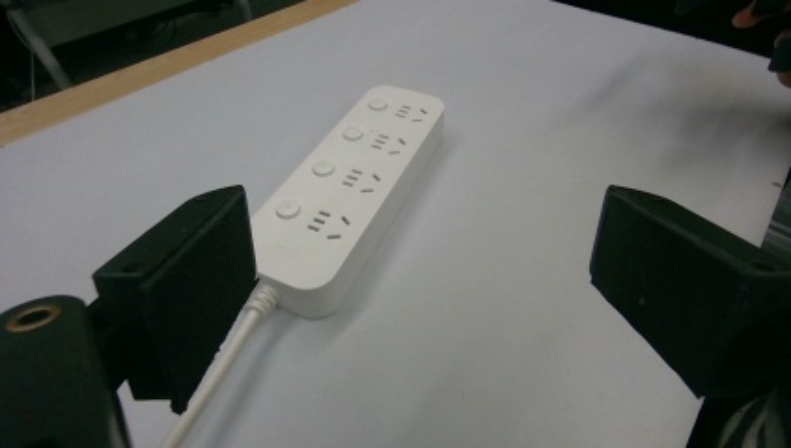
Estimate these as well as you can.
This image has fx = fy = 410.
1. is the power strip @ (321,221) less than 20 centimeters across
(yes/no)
yes
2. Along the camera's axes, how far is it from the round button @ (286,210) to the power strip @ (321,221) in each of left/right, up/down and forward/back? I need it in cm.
2.3 centimeters to the right, 0.7 centimeters down and 0.4 centimeters back
